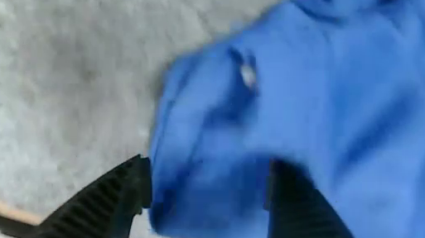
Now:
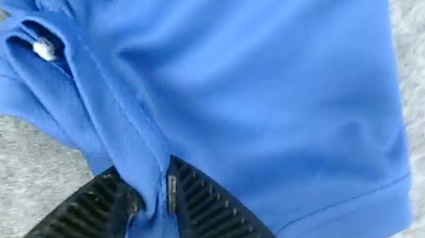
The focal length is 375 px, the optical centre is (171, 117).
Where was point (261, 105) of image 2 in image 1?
out of view
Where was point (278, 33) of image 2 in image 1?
out of view
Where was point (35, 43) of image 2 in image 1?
moved
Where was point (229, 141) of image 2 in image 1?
out of view
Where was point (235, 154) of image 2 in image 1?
out of view
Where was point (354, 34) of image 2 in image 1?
out of view
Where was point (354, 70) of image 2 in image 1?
out of view
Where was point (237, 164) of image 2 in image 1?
out of view
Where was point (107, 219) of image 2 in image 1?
on the gripper
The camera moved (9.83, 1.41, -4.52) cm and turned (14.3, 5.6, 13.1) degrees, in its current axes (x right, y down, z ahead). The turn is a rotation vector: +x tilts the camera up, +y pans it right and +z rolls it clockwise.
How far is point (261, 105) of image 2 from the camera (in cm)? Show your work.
Same point in image 1: out of view, so can't triangulate
Depth by eye ≈ 16.1 cm
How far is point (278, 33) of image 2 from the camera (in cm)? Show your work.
Same point in image 1: out of view, so can't triangulate
Depth by eye ≈ 15.1 cm
